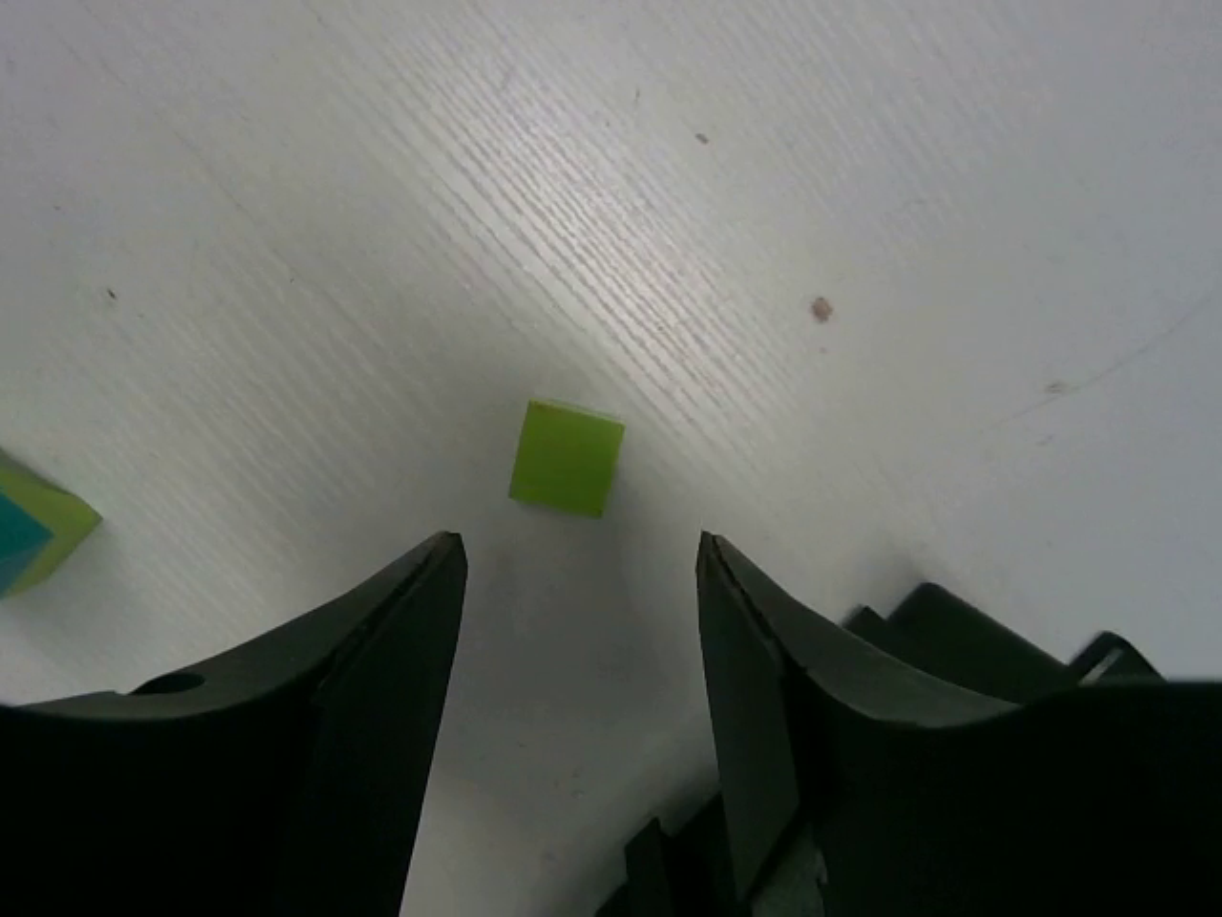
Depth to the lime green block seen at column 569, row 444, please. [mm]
It's roughly 179 millimeters from the lens.
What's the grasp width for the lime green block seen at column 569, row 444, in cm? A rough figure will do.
That'd be about 2 centimeters.
